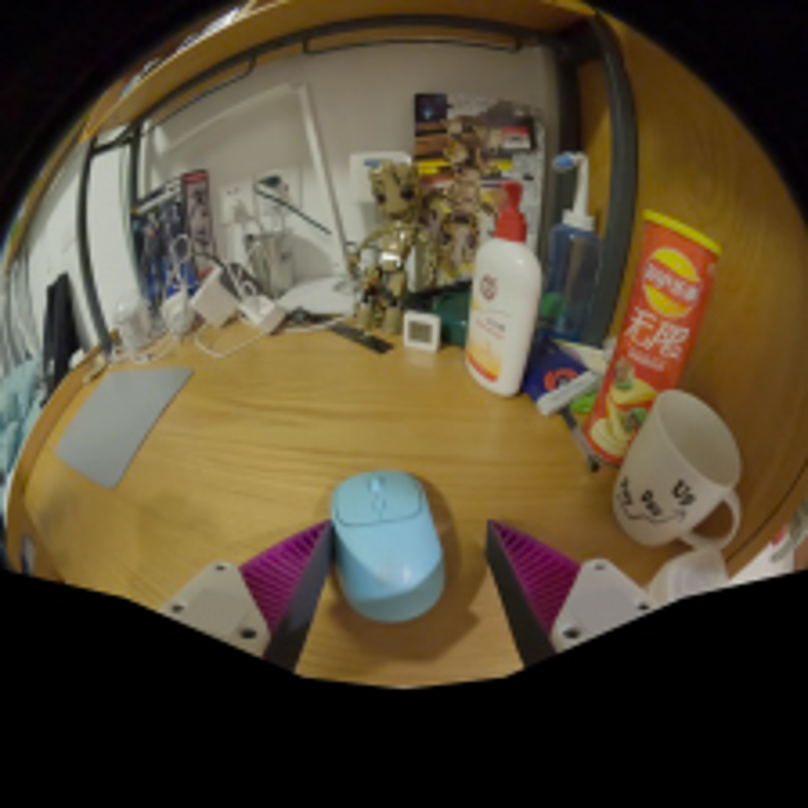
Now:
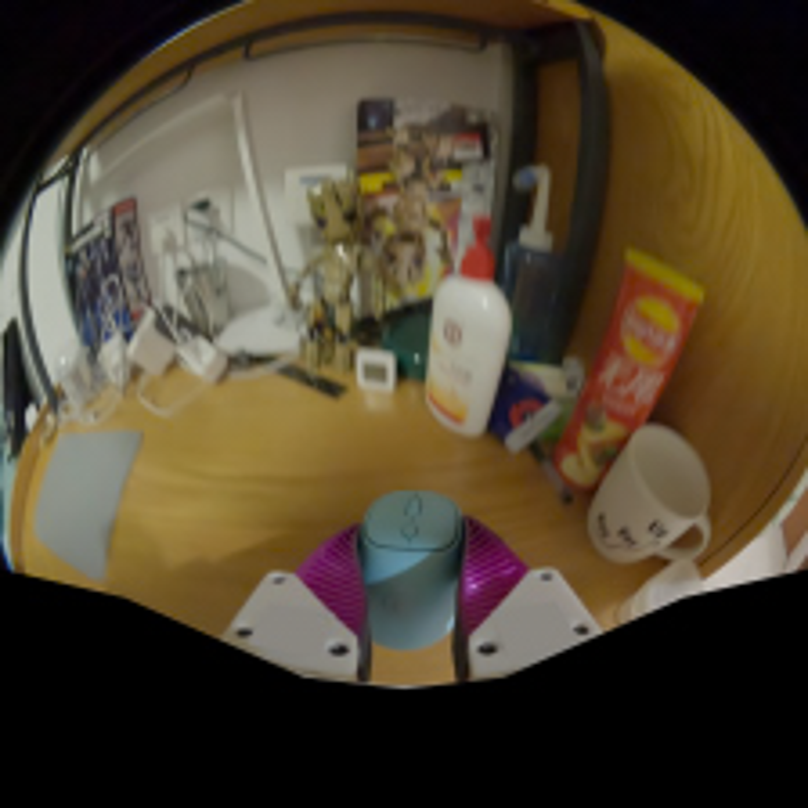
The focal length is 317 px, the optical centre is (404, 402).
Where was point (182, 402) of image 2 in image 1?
[236, 348]
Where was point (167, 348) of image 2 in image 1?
[230, 302]
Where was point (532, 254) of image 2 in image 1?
[574, 234]
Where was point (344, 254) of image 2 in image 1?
[401, 228]
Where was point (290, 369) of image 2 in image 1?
[341, 327]
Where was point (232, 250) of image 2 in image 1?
[299, 223]
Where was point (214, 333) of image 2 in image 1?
[276, 294]
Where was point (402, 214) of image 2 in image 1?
[456, 197]
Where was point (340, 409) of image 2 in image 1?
[385, 363]
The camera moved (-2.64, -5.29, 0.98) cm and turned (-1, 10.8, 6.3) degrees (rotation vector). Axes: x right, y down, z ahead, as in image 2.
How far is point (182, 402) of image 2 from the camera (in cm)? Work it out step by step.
In image 1: (236, 348)
Lens distortion: too large to triangulate
Depth: about 33.7 cm
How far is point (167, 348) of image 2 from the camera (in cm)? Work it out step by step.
In image 1: (230, 302)
Lens distortion: too large to triangulate
Depth: about 37.2 cm
